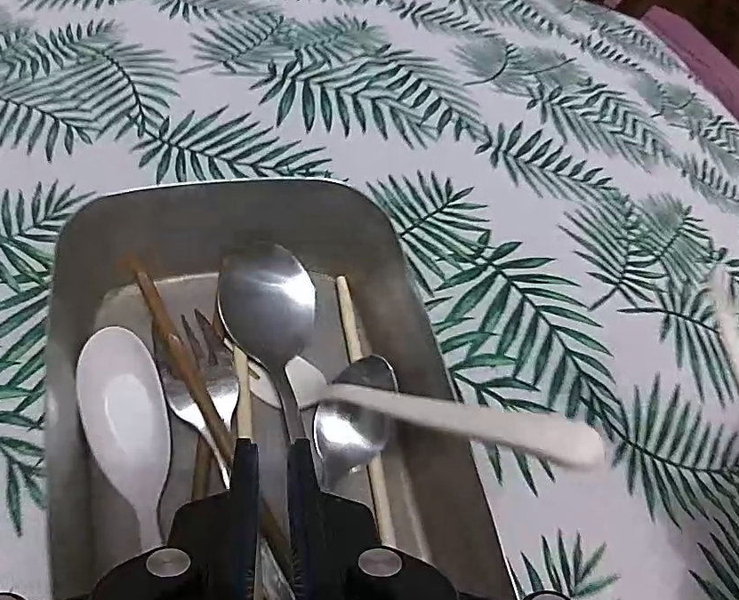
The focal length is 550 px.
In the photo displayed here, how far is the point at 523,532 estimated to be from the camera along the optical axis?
0.659 ft

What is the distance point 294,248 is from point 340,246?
2.0 cm

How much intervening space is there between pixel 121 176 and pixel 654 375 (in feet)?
1.001

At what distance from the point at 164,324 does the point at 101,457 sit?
0.055 m

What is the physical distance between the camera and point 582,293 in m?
0.288

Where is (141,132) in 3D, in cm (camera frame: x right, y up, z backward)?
(-12.9, 9.9, -28.7)

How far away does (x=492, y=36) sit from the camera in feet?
1.547

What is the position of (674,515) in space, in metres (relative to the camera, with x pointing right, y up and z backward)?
(0.152, -0.100, -0.221)

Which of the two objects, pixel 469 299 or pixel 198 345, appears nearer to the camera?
pixel 198 345

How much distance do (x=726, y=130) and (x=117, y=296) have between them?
0.653 meters

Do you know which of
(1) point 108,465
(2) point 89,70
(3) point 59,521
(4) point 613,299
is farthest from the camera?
(2) point 89,70

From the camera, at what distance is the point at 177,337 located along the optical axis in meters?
0.189

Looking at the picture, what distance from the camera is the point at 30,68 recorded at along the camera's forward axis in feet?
1.020

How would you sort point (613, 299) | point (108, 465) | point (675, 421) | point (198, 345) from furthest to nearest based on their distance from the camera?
point (613, 299), point (675, 421), point (198, 345), point (108, 465)

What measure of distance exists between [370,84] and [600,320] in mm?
214

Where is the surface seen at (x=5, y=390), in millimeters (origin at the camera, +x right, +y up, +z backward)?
(-144, -36, -181)

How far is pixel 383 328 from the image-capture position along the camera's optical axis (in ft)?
0.724

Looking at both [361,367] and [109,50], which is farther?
[109,50]

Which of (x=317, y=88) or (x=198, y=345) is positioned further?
(x=317, y=88)

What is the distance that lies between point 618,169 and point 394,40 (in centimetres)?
20.5

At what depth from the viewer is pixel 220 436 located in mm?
182

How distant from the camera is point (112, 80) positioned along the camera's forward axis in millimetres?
314

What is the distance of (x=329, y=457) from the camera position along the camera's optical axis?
0.192 m
